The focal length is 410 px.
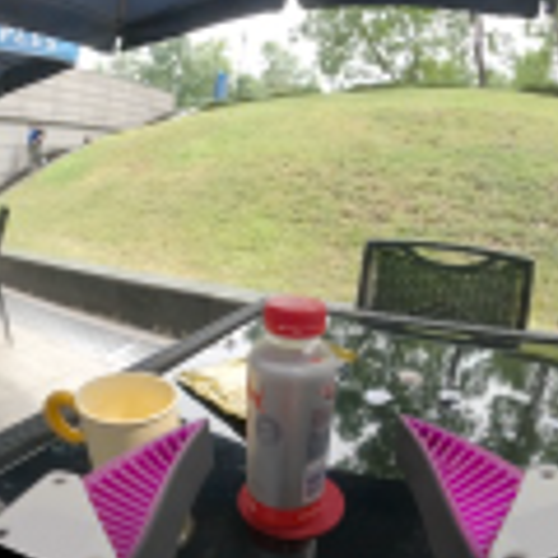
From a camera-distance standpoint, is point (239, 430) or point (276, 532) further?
point (239, 430)

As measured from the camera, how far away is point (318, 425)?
26.0 centimetres

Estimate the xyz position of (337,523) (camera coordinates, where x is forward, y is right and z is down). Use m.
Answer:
(0.285, 0.045, 0.198)

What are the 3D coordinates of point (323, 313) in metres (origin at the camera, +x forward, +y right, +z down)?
(0.259, 0.028, 0.022)

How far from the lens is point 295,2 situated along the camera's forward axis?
1.616 meters

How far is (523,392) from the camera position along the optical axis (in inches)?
19.56

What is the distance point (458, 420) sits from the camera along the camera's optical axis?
0.440m

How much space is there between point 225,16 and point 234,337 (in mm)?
1841

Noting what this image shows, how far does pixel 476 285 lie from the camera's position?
1.006m

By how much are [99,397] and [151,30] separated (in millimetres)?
2369

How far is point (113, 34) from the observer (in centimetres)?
206.7

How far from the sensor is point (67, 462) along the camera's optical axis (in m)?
0.320

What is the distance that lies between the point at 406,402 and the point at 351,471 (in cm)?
17.0

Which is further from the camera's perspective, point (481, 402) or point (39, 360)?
point (39, 360)

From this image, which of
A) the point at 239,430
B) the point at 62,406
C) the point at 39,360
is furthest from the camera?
the point at 39,360

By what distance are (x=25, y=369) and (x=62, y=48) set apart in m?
1.928

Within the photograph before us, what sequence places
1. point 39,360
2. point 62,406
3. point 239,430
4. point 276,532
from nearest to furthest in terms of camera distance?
point 276,532 < point 62,406 < point 239,430 < point 39,360

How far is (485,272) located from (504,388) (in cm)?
56.3

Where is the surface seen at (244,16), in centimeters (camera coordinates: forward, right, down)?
(177.2, -19.2, -134.4)

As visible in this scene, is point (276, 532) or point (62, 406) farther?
point (62, 406)

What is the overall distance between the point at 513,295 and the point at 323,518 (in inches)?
35.76

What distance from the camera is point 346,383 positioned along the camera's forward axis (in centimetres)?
54.6

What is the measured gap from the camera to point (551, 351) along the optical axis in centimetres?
65.1
